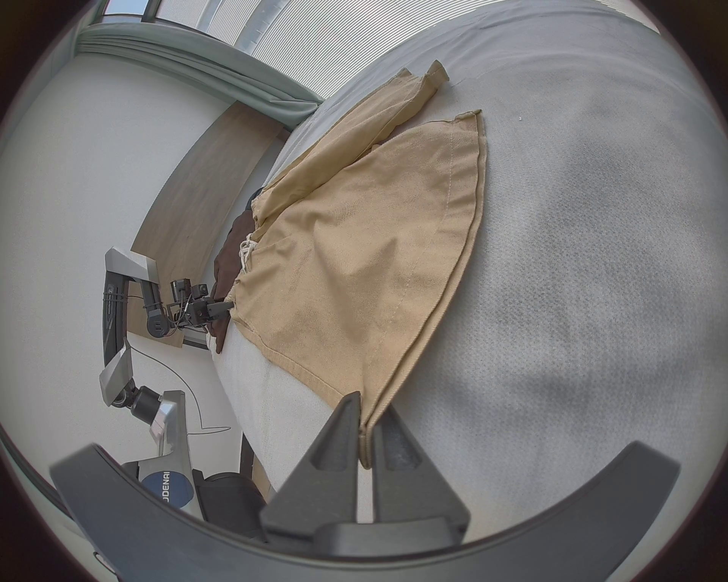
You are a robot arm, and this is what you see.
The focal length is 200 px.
| the surface at (220, 269) depth value | 0.51m |
| the surface at (273, 314) or the surface at (345, 235) farther away | the surface at (273, 314) |
| the surface at (393, 132) depth from viewpoint | 0.18m |
| 3D dist the surface at (531, 301) to the surface at (288, 242) | 0.25m |
| which farther the surface at (425, 252) or the surface at (288, 242) | the surface at (288, 242) |
| viewer distance to the surface at (531, 301) | 0.06m |
